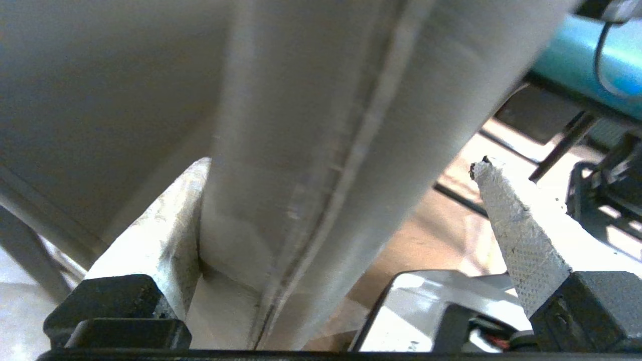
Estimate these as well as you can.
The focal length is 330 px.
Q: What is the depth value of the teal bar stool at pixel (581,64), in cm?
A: The depth is 54.2 cm.
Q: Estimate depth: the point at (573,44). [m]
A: Estimated at 0.544 m.
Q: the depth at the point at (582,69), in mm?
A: Roughly 542 mm.
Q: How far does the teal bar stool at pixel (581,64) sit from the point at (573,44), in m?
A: Estimated: 0.037 m.
